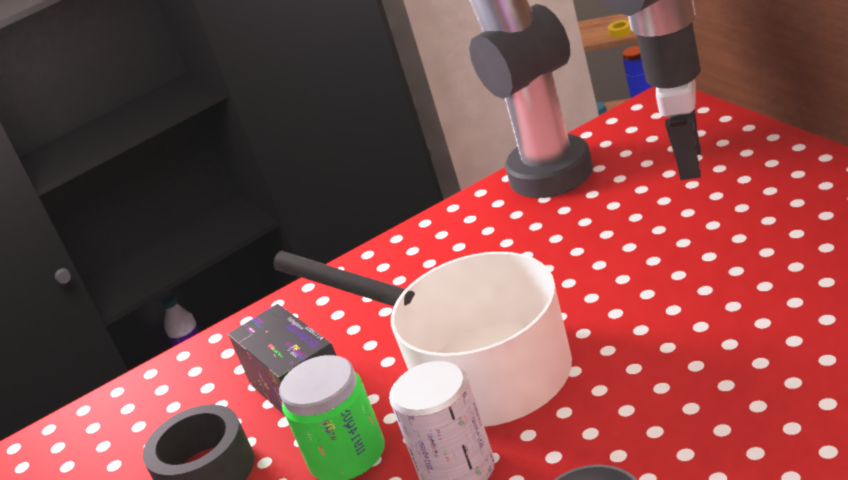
Query: Distance, the can at <442, 423> to point <460, 377> (m)?
Result: around 0.05 m
Query: Distance, the pot at <471, 321> to the jar at <331, 418> (m)?
Result: around 0.24 m
Query: Distance, point <351, 375> to point <352, 356> (m)?
Result: around 0.20 m
Query: Distance, point <548, 133> to point <246, 292> (m)?
Result: around 1.32 m
Query: Distance, point <298, 352> to point <481, 110> (m)?
Result: around 1.05 m
Query: I want to know how far point <351, 375> is from the camera. Measure in m.
Result: around 1.17 m
